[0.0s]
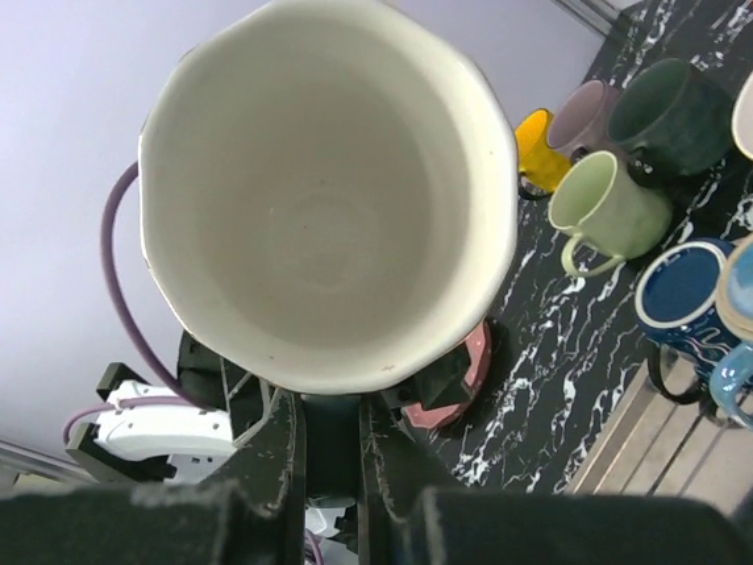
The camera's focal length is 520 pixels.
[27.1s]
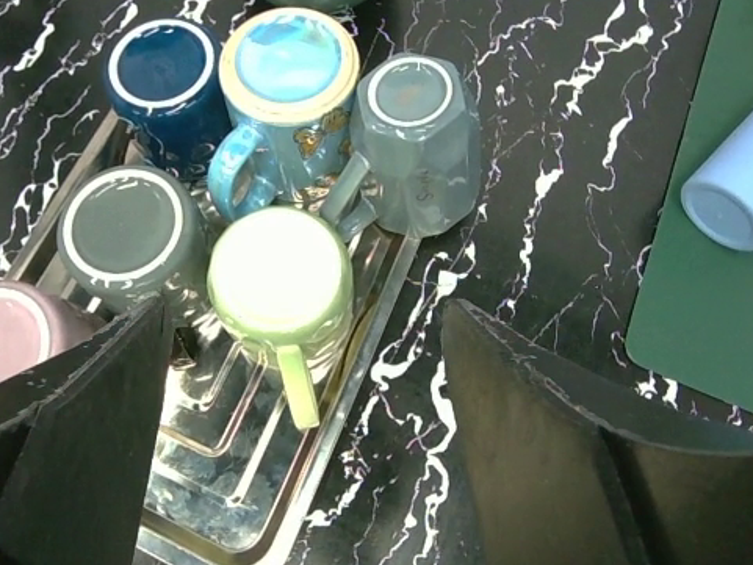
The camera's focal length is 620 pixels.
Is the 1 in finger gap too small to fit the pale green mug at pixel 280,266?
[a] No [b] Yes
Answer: [b]
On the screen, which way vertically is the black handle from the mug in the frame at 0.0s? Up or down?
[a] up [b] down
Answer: [b]
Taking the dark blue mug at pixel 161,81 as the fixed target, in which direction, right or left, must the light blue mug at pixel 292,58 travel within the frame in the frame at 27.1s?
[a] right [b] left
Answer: [b]
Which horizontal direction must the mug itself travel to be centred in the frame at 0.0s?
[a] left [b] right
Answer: [a]
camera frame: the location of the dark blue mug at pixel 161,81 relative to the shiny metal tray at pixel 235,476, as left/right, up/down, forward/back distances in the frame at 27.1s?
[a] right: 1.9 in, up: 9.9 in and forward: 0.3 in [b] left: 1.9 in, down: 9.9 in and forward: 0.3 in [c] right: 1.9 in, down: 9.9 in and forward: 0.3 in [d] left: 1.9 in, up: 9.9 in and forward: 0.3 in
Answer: [d]
